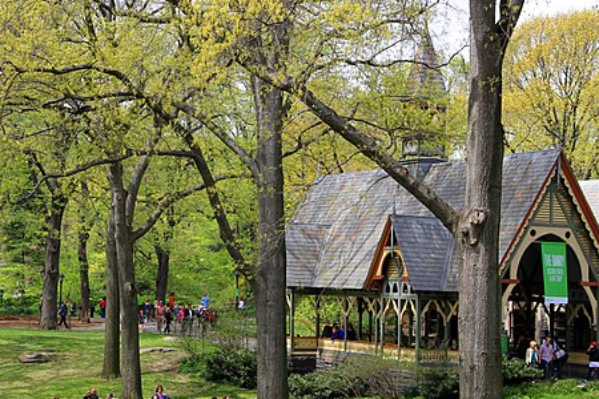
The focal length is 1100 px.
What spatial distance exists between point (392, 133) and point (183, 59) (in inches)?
227

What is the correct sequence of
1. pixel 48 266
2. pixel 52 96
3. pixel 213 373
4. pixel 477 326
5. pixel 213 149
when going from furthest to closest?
pixel 48 266 → pixel 213 373 → pixel 213 149 → pixel 52 96 → pixel 477 326

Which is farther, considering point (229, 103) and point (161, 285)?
point (161, 285)

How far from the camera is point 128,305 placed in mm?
35944

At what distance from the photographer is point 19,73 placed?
23.0m

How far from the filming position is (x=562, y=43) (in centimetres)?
6190

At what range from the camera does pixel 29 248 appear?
60158 mm

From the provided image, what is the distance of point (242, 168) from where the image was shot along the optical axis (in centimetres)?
4045

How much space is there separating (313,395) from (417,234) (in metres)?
6.39

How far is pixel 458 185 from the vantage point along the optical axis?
131 feet

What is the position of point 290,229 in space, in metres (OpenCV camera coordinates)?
(-0.34, 1.17, 43.02)

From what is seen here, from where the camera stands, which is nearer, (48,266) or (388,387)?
(388,387)

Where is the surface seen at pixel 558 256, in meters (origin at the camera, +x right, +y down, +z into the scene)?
(8.32, 1.81, 35.31)

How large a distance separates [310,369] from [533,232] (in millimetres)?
10654

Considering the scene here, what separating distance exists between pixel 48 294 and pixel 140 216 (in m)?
9.65

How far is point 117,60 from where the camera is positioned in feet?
82.7

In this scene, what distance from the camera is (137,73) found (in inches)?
987

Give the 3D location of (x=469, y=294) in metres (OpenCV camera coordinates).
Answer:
(3.30, 1.85, 21.37)

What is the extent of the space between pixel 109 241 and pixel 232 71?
51.4ft

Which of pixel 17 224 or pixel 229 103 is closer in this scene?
pixel 229 103

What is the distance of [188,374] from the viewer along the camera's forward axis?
41947mm

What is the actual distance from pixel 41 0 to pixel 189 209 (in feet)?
88.7

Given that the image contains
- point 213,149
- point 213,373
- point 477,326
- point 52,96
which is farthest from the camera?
point 213,373
